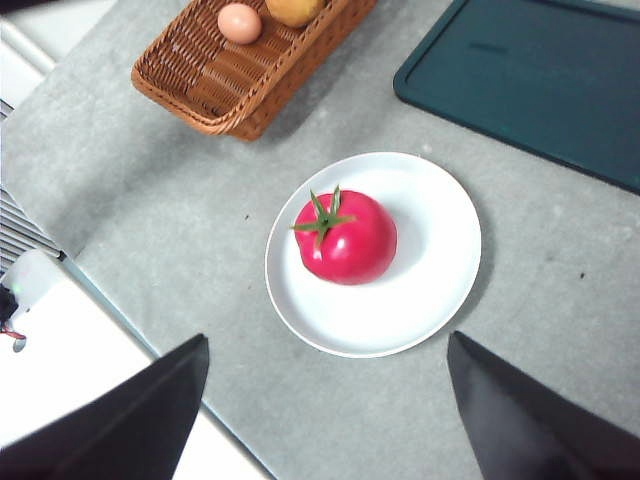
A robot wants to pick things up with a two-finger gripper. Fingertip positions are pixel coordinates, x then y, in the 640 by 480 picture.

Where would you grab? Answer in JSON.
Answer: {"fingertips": [[292, 246], [397, 220]]}

